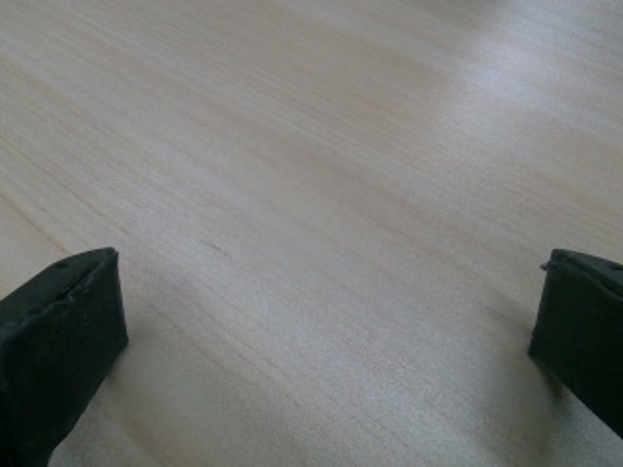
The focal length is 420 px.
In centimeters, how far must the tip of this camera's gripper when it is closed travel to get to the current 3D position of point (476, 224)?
4.3

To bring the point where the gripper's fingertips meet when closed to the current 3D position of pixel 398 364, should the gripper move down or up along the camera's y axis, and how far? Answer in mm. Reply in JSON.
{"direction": "down", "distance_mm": 24}

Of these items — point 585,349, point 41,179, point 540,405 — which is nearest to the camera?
point 585,349

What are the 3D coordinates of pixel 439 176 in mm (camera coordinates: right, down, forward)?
(37, -17, 125)

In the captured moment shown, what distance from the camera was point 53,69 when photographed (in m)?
0.141

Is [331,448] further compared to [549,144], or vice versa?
[549,144]

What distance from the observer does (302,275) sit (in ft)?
0.353

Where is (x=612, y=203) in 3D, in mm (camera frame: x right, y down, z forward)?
(84, -8, 123)

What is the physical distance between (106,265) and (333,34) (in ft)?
0.399

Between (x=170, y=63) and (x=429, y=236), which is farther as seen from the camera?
(x=170, y=63)

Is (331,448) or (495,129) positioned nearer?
(331,448)

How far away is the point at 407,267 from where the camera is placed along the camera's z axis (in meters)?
0.110

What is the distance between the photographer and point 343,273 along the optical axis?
0.355 ft

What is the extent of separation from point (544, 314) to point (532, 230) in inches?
1.64

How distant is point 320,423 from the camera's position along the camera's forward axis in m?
0.091

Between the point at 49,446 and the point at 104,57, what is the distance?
13.0cm

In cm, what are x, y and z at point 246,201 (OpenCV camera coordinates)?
(-1.8, -0.9, 11.8)

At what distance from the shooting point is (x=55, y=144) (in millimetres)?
124

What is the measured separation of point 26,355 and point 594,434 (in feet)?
0.359

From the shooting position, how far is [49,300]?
0.201 ft

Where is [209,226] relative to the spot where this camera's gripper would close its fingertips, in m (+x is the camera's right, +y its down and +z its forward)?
(-0.030, -0.008, 0.000)

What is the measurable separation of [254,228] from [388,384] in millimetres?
51

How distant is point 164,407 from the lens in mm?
90

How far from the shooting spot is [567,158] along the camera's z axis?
13.1cm

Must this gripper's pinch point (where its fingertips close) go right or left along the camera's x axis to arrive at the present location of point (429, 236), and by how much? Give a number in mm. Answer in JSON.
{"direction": "right", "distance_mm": 29}

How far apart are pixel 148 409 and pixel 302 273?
47 millimetres

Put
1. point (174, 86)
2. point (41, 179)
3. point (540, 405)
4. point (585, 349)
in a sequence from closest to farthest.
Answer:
point (585, 349)
point (540, 405)
point (41, 179)
point (174, 86)
